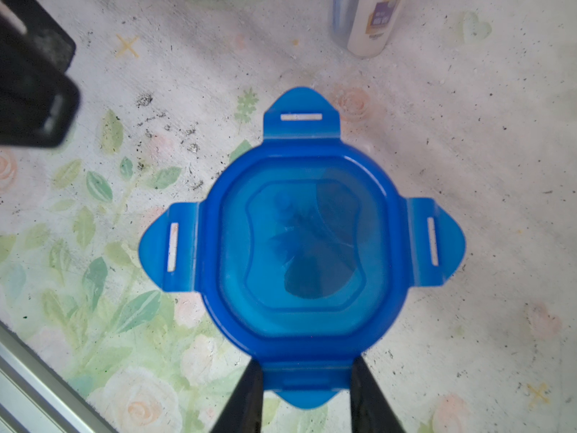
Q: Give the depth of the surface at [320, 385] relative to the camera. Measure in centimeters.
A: approx. 9.1 cm
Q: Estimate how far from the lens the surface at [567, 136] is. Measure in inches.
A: approx. 9.5 in
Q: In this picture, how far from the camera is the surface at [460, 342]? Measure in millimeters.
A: approx. 227 mm
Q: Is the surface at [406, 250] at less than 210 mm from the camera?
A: yes
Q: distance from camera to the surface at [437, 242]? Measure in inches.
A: approx. 3.7 in
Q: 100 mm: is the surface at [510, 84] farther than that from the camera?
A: yes
